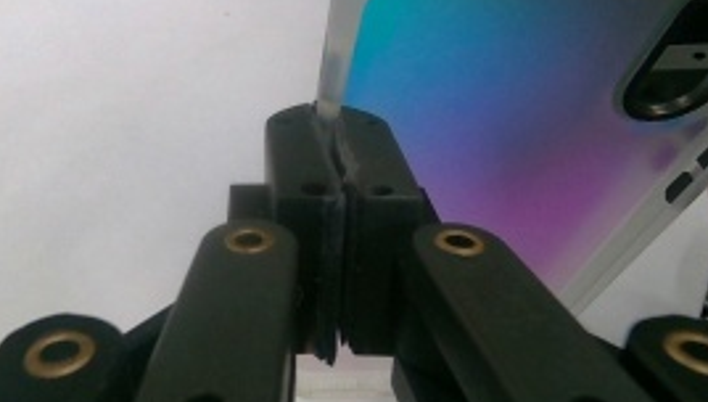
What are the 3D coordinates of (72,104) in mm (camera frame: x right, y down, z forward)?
(-148, -51, 286)

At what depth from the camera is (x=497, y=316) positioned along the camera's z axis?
6.8 centimetres

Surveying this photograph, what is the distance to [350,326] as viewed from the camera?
0.300 feet

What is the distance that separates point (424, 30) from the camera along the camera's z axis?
116 mm

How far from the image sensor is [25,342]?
60mm

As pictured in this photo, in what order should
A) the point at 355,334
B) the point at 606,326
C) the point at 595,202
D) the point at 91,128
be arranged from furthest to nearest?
the point at 606,326, the point at 91,128, the point at 595,202, the point at 355,334

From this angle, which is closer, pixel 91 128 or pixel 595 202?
pixel 595 202

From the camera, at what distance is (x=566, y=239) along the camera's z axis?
0.187 m

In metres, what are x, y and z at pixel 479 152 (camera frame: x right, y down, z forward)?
(0.032, -0.012, 0.152)

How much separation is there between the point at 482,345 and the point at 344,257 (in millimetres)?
33

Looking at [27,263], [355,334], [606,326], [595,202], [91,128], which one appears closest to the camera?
[355,334]

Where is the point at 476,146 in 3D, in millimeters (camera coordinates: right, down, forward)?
(31, -14, 151)

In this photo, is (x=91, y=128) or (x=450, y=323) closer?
(x=450, y=323)

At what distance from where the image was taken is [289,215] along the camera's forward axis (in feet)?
0.290

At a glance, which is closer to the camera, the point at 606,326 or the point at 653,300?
the point at 606,326

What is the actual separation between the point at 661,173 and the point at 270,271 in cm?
13.5

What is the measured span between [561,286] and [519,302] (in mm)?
142

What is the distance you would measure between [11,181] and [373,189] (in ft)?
0.746

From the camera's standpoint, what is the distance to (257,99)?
0.337m

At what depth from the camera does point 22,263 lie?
0.759 ft

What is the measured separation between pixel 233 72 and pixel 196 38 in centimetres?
3.4

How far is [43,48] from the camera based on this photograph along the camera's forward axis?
297 mm

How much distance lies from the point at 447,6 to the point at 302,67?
264 millimetres
